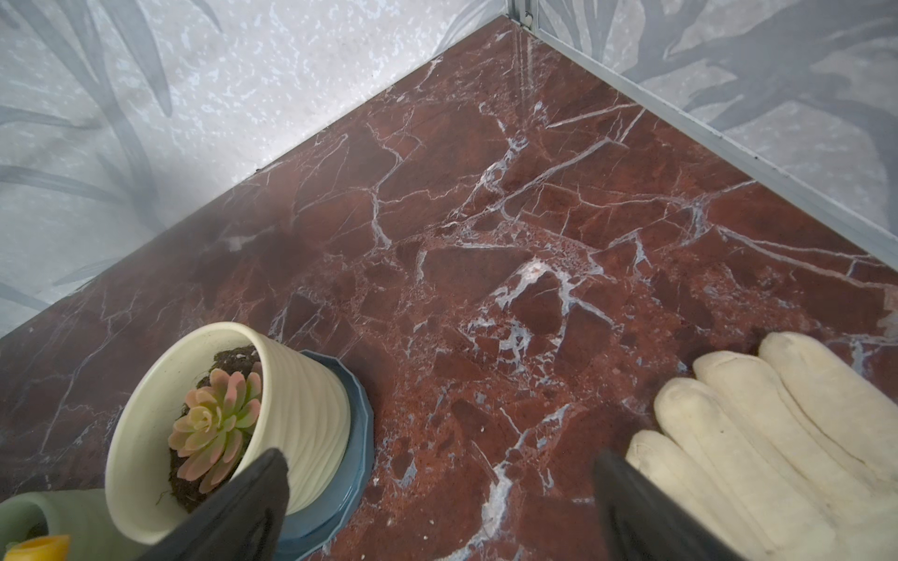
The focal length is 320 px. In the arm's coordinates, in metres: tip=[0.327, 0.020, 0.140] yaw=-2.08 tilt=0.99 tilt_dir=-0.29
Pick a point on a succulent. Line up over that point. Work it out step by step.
Succulent: at (210, 433)
Spot straight below the gripper: (502, 464)
Offset right in the picture: about -0.145 m
Offset up in the picture: about 0.011 m
Picture right, in the arm's axes = (cos(yaw), sin(yaw)) = (cos(-2.08), sin(-2.08)) = (-0.487, -0.873)
Picture up, in the arm's axes = (-sin(yaw), cos(yaw)) = (0.873, -0.487)
Move = offset right * picture right + offset up * picture up = -0.145 * (-0.487, -0.873) + 0.011 * (0.873, -0.487) = (0.080, 0.121) m
Target = tip + move = (0.327, 0.020) + (0.080, 0.121) = (0.407, 0.141) m
Distance to move = sqrt(0.080^2 + 0.121^2) = 0.145 m
Lined up before the move (within 0.02 m)? 0.145 >= 0.02, so no
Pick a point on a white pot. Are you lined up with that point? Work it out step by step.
White pot: at (304, 417)
Spot straight below the gripper: (502, 464)
Offset right in the picture: about -0.103 m
Offset up in the picture: about 0.021 m
Picture right, in the arm's axes = (cos(yaw), sin(yaw)) = (cos(-2.08), sin(-2.08)) = (-0.487, -0.873)
Picture up, in the arm's axes = (-sin(yaw), cos(yaw)) = (0.873, -0.487)
Move = offset right * picture right + offset up * picture up = -0.103 * (-0.487, -0.873) + 0.021 * (0.873, -0.487) = (0.068, 0.080) m
Target = tip + move = (0.327, 0.020) + (0.068, 0.080) = (0.395, 0.100) m
Distance to move = sqrt(0.068^2 + 0.080^2) = 0.105 m
Lined up (within 0.02 m)? 0.105 >= 0.02, so no
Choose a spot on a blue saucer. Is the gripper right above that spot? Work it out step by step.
Blue saucer: at (310, 528)
Spot straight below the gripper: (502, 464)
Offset right in the picture: about -0.135 m
Offset up in the picture: about -0.040 m
Picture right, in the arm's axes = (cos(yaw), sin(yaw)) = (cos(-2.08), sin(-2.08)) = (-0.487, -0.873)
Picture up, in the arm's axes = (-sin(yaw), cos(yaw)) = (0.873, -0.487)
Move = offset right * picture right + offset up * picture up = -0.135 * (-0.487, -0.873) + (-0.040) * (0.873, -0.487) = (0.031, 0.137) m
Target = tip + move = (0.327, 0.020) + (0.031, 0.137) = (0.358, 0.157) m
Distance to move = sqrt(0.031^2 + 0.137^2) = 0.140 m
Lined up (within 0.02 m)? 0.140 >= 0.02, so no
